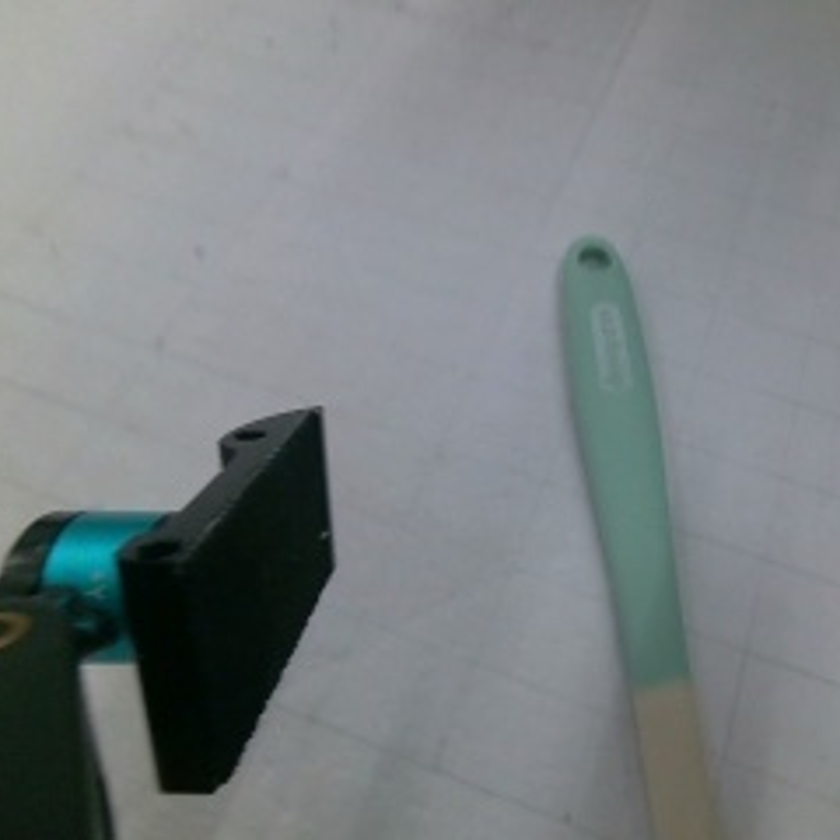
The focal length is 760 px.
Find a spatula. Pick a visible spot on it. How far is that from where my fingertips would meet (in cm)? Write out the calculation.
Where the fingertips would meet: pixel (586, 470), depth: about 11.4 cm
Spatula: pixel (624, 460), depth: about 16.0 cm
Ahead = object depth - fingertip depth = 16.0 - 11.4 = 4.6 cm
Right of the fingertips: about 1.2 cm
Down from the fingertips: about 0.1 cm
Total distance = sqrt(ahead^2 + right^2 + down^2) = sqrt(4.6^2 + 1.2^2 + 0.1^2) = 4.8 cm
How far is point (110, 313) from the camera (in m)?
0.179
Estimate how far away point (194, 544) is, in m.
0.070
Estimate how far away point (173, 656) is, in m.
0.069
